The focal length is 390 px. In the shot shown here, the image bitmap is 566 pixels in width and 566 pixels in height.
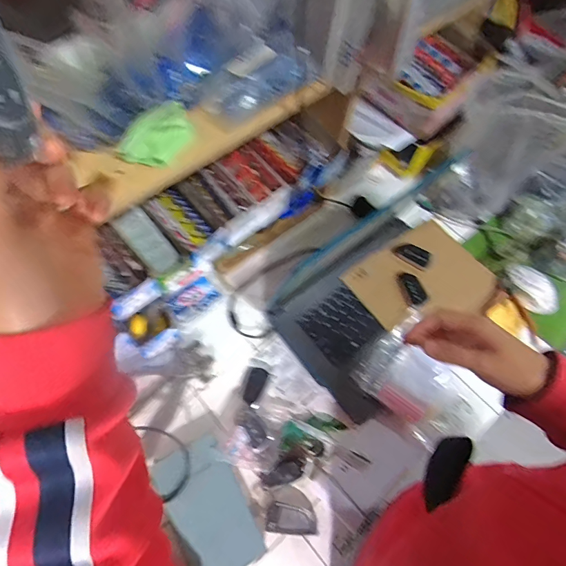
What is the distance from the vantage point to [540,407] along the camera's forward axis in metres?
0.324

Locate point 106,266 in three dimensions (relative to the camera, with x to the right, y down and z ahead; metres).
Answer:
(-0.249, -0.024, 0.547)

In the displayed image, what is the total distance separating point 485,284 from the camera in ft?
2.293

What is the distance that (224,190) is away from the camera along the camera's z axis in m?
0.586

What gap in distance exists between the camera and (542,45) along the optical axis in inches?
26.08

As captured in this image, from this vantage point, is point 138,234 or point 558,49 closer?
point 138,234

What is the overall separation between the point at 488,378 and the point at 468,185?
1.706 ft

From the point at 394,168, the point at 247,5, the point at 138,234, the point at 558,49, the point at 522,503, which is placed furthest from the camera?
the point at 394,168

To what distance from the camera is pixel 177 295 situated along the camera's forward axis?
642 millimetres

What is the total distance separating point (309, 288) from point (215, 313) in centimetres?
17.1

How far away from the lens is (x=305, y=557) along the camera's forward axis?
20.48 inches

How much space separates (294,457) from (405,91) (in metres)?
0.582

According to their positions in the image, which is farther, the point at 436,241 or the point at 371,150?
the point at 436,241

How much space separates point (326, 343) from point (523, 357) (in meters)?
0.343

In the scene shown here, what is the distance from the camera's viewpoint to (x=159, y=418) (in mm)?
590

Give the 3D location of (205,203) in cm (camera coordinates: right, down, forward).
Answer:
(-12.2, -12.5, 60.8)

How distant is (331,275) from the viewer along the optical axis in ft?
2.303

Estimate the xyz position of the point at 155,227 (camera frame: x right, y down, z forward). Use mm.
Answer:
(-192, -84, 585)

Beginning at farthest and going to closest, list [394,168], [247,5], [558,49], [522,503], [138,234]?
[394,168], [558,49], [138,234], [247,5], [522,503]

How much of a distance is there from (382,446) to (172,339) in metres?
0.368

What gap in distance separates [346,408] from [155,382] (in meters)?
0.304

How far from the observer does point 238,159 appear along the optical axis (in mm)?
612

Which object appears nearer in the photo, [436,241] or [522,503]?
[522,503]
